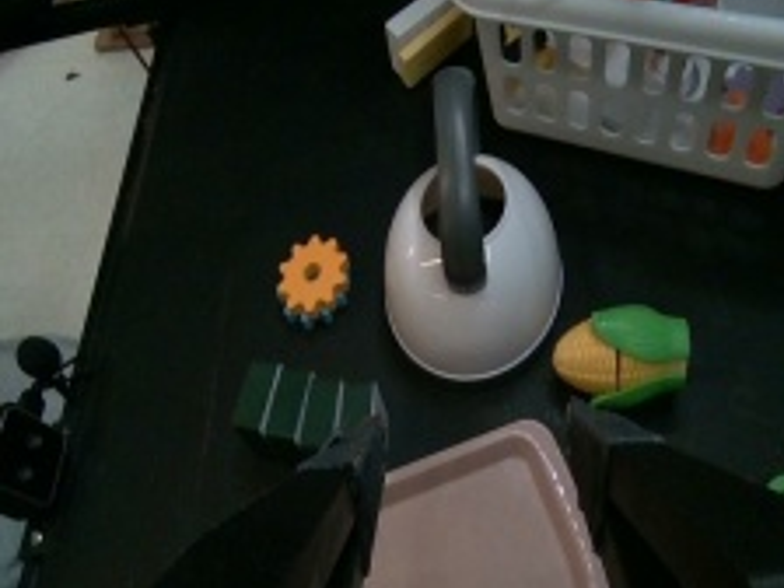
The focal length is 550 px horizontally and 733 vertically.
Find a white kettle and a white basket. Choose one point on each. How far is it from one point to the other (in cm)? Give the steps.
White kettle: at (474, 274), depth ≈ 31.4 cm
White basket: at (736, 89), depth ≈ 36.7 cm
Gap across the image ≈ 20.5 cm
Depth gap = 36.7 - 31.4 = 5.3 cm
Straight-line distance = √(gap across the image² + depth gap²) = √(20.5² + 5.3²) = 21.2 cm
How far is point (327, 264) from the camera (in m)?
0.411
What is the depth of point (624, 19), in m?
0.341
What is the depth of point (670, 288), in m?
0.382
